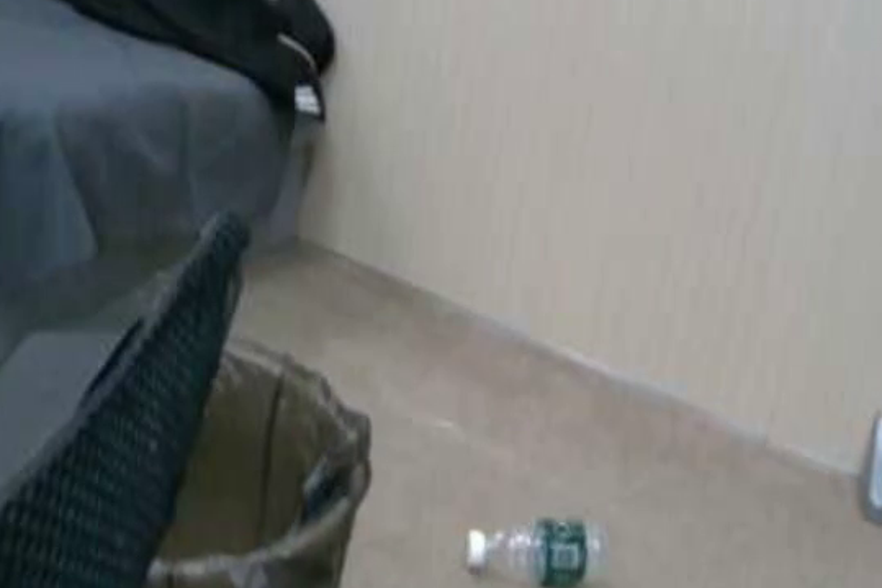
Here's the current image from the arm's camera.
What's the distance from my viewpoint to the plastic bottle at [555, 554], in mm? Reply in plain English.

Looking through the camera, the plastic bottle at [555, 554] is about 971 millimetres away.

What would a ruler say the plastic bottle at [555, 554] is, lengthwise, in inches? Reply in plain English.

The real-world length of the plastic bottle at [555, 554] comes to approximately 6.7 inches.

